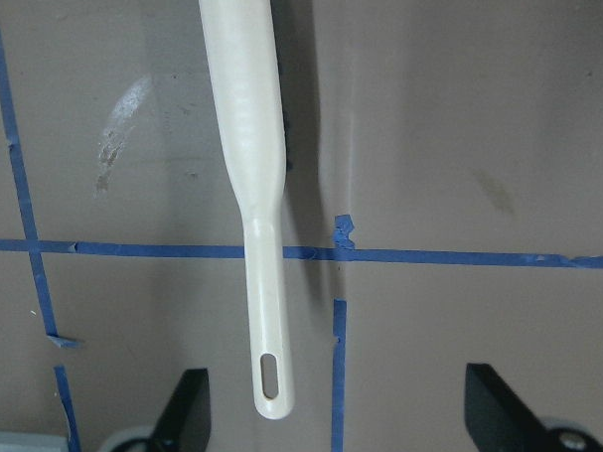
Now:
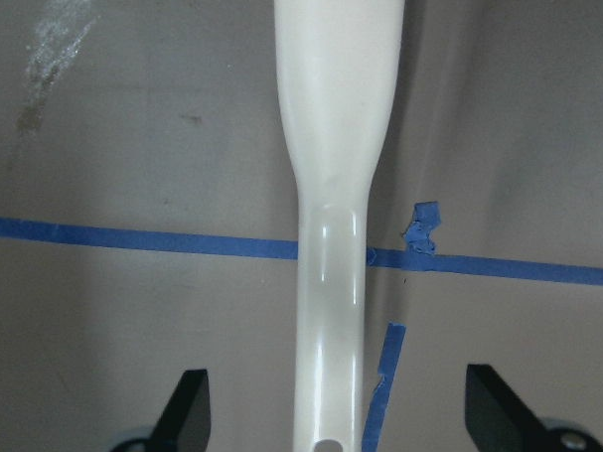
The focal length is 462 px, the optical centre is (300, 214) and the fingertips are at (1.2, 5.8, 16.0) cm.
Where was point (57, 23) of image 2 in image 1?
[114, 128]
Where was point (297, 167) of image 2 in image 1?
[238, 199]
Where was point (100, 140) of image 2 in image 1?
[142, 192]
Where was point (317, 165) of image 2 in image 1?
[246, 197]
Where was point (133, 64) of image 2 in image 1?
[156, 147]
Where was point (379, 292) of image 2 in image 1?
[324, 277]
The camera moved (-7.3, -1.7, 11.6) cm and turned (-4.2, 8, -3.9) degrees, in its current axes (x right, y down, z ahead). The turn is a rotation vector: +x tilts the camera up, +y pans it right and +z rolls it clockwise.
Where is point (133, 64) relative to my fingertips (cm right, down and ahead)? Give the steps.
Match in image 1: (156, 147)
Lens distortion: small
With the camera's turn undone = (156, 147) rotated by (4.2, -8, 3.9) degrees = (85, 94)
Disparity in x = 85 − 133 = -48 px
Pixels from centre = 85 − 300 = -215 px
Depth = (focal length × move right − pixels from centre × move ahead) / disparity = (462 × (-7.3) − (-215) × 11.6) / (-48) = (-3372.6 − (-2494)) / (-48) = -878.6 / (-48) = 18.3 cm
Right of the camera = (x − centre x) × depth / focal length = (133 − 300) × 18.3 / 462 = -6.6 cm
Down from the camera = (y − centre y) × depth / focal length = (64 − 214) × 18.3 / 462 = -5.9 cm
Offset = (right, down, depth) − fingertips = (-6.6, -5.9, 18.3) − (1.2, 5.8, 16.0) = (-7.8, -11.7, 2.3) cm
Between the fingers? no
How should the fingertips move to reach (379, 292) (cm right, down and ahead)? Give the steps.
Match in image 1: (324, 277)
Lens distortion: small
With the camera's turn undone = (324, 277) rotated by (4.2, -8, 3.9) degrees = (256, 242)
Disparity in x = 256 − 379 = -123 px
Pixels from centre = 256 − 300 = -44 px
Depth = (focal length × move right − pixels from centre × move ahead) / disparity = (462 × (-7.3) − (-44) × 11.6) / (-123) = (-3372.6 − (-510.4)) / (-123) = -2862.2 / (-123) = 23.3 cm
Right of the camera = (x − centre x) × depth / focal length = (379 − 300) × 23.3 / 462 = 4.0 cm
Down from the camera = (y − centre y) × depth / focal length = (292 − 214) × 23.3 / 462 = 3.9 cm
Offset = (right, down, depth) − fingertips = (4.0, 3.9, 23.3) − (1.2, 5.8, 16.0) = (2.8, -1.9, 7.3) cm
Between the fingers? no
